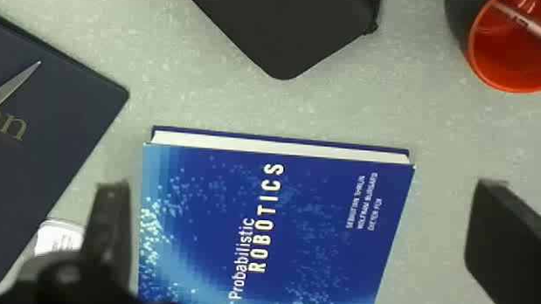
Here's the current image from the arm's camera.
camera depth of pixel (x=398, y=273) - 69.6 centimetres.
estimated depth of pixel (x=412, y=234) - 66.8 centimetres.
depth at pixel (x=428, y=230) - 66.6 centimetres.
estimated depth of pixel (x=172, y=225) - 60.1 centimetres.
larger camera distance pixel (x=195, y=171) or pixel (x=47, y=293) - Pixel (x=195, y=171).
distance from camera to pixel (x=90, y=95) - 55.3 centimetres.
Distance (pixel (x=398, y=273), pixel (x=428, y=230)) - 6.2 centimetres.
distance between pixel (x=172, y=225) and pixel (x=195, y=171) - 6.6 centimetres.
